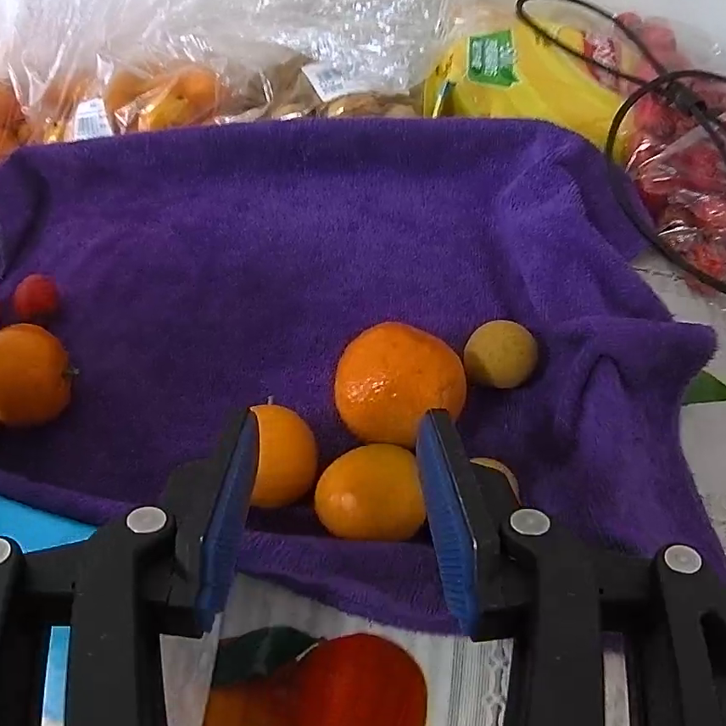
Query: narrower than 7 cm, the round orange fruit at column 395, row 373? Reply YES or NO.
Result: YES.
Query: The purple towel and the round orange fruit at column 395, row 373: which of them is farther from the lens?
Result: The purple towel.
Query: So how far is the round orange fruit at column 395, row 373 from the purple towel at column 216, row 262 in cm?
Result: About 12.6 cm.
